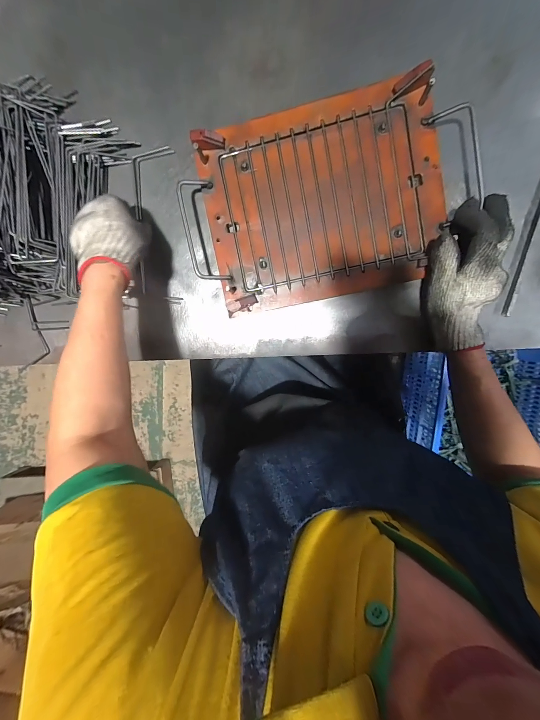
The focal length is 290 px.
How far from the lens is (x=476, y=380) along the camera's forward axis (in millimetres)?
348

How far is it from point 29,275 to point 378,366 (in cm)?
58.7

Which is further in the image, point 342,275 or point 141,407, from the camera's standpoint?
point 141,407

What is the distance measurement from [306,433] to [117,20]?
0.60m

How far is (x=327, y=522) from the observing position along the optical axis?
221 millimetres

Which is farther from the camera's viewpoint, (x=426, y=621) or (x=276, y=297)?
(x=276, y=297)

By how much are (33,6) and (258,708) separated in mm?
805

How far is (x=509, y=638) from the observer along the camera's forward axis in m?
0.16

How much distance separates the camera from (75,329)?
29.6 cm

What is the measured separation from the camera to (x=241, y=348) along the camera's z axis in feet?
1.41

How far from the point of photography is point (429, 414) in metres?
0.88

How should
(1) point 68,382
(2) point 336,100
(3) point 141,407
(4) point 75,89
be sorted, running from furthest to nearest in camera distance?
(3) point 141,407
(4) point 75,89
(2) point 336,100
(1) point 68,382

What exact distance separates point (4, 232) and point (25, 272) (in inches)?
2.12

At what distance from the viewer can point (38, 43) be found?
417mm

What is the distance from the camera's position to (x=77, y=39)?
402mm

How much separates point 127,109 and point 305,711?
623 millimetres

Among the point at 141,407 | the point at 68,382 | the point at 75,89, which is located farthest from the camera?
the point at 141,407

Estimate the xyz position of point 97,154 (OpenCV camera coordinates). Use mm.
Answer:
(-244, -292, 406)

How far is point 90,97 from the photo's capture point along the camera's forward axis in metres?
0.41

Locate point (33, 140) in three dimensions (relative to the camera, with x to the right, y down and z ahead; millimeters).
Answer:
(-328, -304, 397)

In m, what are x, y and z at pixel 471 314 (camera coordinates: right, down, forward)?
(0.237, -0.054, 0.336)

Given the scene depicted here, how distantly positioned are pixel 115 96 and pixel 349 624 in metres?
0.64

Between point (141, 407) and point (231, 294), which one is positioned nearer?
point (231, 294)
